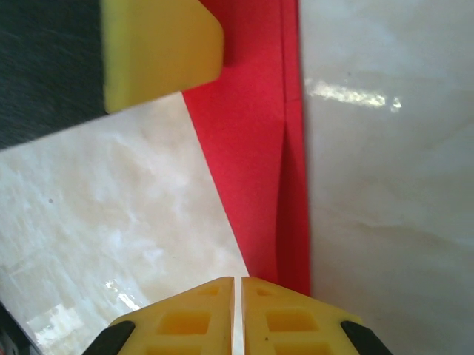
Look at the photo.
Compute the depth of the red paper at <246, 114> in camera coordinates. Report lengths in inches. Just the number.
3.4

Along the gripper's own up/down axis, how far is the red paper at <246, 114> from the gripper's pointing line? Report lengths in inches.
up 2.1

